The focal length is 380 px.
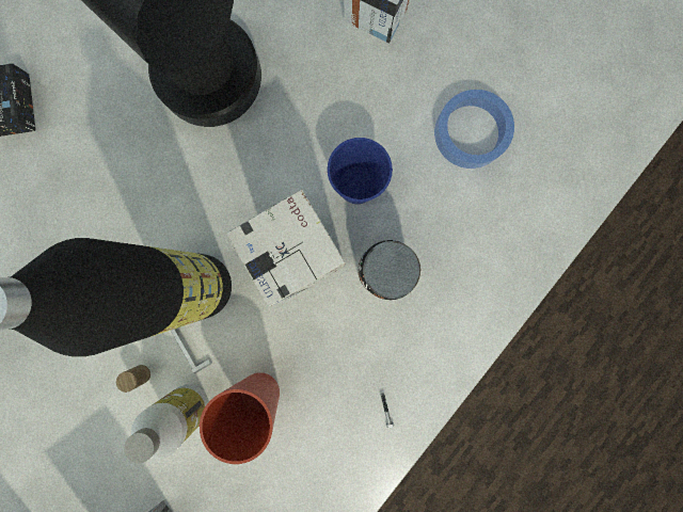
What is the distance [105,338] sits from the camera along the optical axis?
0.27m

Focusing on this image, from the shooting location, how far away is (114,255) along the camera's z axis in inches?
10.95

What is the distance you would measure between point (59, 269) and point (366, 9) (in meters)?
0.45

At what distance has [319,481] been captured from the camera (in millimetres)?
502

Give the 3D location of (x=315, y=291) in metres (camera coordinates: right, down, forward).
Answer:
(-0.035, 0.048, 0.513)

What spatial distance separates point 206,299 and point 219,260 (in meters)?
0.10

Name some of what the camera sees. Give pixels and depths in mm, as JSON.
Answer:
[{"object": "bottle", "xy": [165, 425], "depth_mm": 411}, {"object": "jar", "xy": [390, 270], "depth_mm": 420}, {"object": "cylinder", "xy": [132, 378], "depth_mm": 474}]

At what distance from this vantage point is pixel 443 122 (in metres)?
0.50

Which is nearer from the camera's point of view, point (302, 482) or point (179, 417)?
point (179, 417)

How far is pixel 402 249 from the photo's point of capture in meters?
0.42

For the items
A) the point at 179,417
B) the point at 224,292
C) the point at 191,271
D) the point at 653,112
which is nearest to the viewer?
the point at 191,271

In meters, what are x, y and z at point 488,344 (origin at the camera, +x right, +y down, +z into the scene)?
(0.195, 0.117, 0.509)

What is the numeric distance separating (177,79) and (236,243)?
26.2 cm

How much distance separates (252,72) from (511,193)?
378mm

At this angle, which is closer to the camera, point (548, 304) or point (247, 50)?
point (247, 50)

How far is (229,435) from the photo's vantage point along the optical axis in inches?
17.05

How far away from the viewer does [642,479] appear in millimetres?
1403

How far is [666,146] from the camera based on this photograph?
146.0cm
